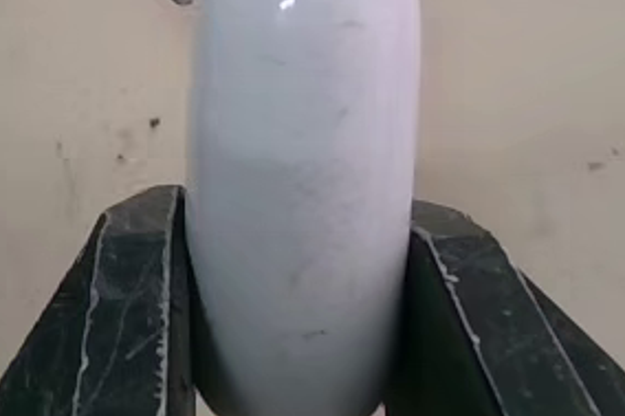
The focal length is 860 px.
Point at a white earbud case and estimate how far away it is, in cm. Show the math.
Position in the image: (300, 159)
Edge pixels: (188, 166), (412, 177)
Span in pixels = sqrt((412 - 188)^2 + (177 - 166)^2) = 224 px
True span ≈ 2.0 cm
Distance from the camera = focal length * true span / span in pixels = 860 * 2.0 / 224 = 7.7 cm
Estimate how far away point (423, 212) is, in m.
0.084
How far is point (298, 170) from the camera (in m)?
0.072
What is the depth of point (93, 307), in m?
0.069
